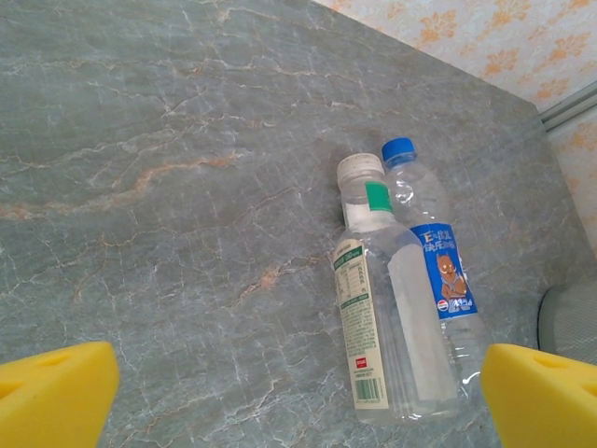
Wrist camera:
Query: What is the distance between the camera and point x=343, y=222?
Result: 33.2 centimeters
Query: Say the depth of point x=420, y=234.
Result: 30.1 centimeters
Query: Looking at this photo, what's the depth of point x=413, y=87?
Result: 47.7 centimeters
